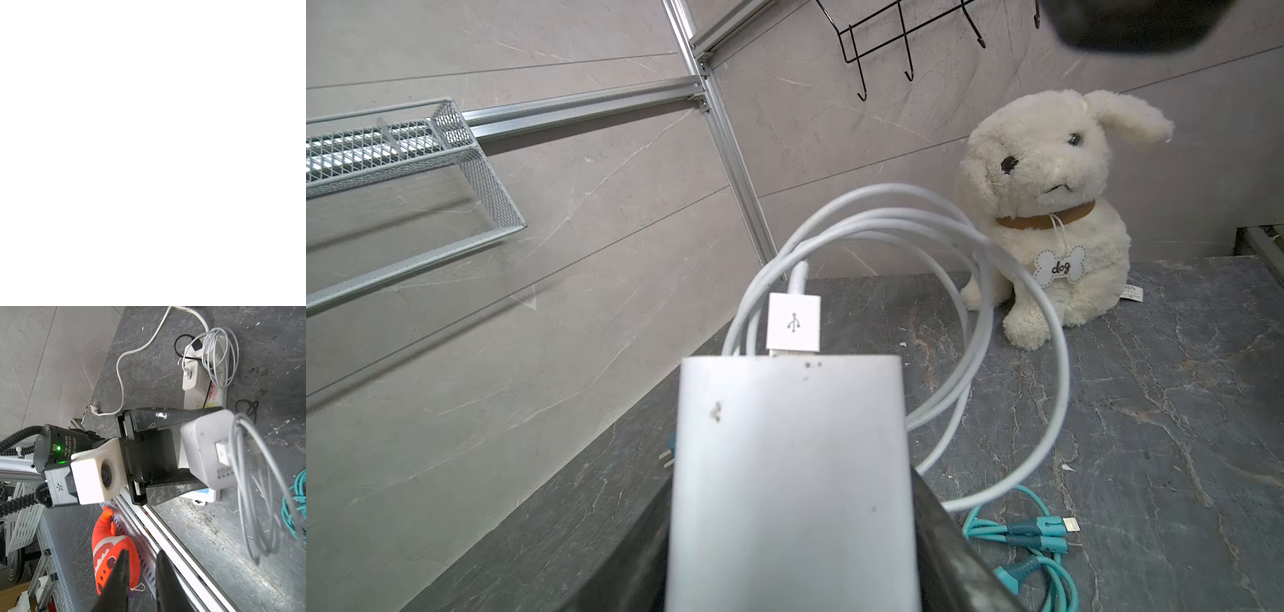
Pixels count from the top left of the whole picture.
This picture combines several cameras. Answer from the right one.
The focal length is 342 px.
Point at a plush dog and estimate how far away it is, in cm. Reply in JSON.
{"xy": [1048, 212], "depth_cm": 32.0}
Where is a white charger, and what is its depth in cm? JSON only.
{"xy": [793, 478], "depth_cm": 6.6}
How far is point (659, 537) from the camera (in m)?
0.07
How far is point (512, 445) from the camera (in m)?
0.47
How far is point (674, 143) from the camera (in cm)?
66.5
